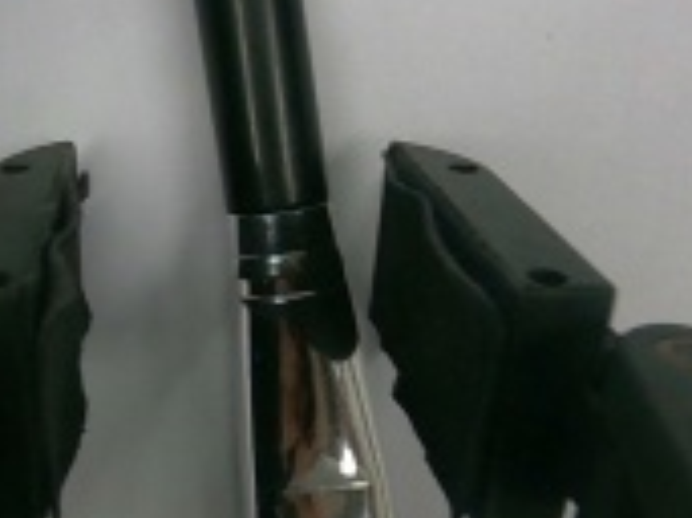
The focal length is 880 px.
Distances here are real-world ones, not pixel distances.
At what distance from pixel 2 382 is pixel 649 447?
5.1cm

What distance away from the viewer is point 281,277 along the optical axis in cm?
10.1

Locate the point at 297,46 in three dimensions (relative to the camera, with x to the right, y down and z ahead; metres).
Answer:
(-0.006, -0.023, 0.098)

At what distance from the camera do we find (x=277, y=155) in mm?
98

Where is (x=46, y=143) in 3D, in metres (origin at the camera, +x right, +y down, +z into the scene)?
(-0.036, -0.014, 0.101)

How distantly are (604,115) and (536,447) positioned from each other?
5.0cm

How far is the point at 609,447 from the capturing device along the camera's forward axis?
0.249ft

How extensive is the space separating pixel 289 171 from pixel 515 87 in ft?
0.106

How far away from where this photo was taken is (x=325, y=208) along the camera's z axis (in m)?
0.102

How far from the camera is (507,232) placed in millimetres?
84

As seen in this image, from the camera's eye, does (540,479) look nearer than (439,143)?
Yes

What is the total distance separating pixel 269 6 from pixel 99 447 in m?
0.058

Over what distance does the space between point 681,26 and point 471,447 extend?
0.064 metres

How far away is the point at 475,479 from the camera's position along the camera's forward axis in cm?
8.3

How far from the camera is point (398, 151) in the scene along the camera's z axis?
106 mm

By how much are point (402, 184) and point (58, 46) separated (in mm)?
43

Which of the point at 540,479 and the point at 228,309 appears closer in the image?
the point at 540,479

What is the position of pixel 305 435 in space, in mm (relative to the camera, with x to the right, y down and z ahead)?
(-5, 21, 104)

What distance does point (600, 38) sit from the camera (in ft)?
0.375

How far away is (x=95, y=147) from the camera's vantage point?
10.3cm

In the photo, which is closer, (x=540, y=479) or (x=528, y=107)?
(x=540, y=479)
